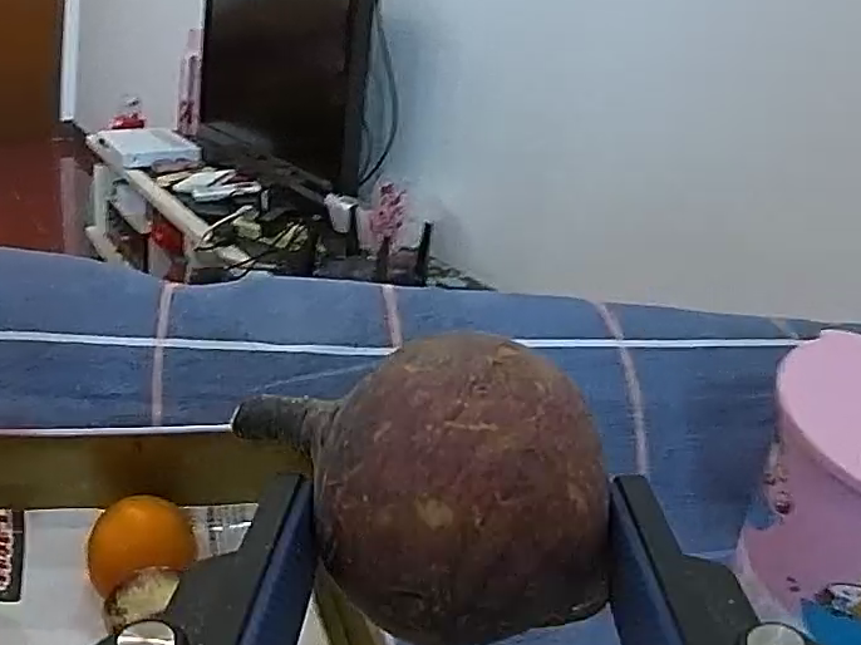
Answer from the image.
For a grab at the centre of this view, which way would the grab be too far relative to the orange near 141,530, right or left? Right
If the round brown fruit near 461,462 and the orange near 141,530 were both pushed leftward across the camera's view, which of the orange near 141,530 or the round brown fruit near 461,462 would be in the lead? The orange
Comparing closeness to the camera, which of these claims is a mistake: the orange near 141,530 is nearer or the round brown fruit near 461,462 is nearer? The orange is nearer
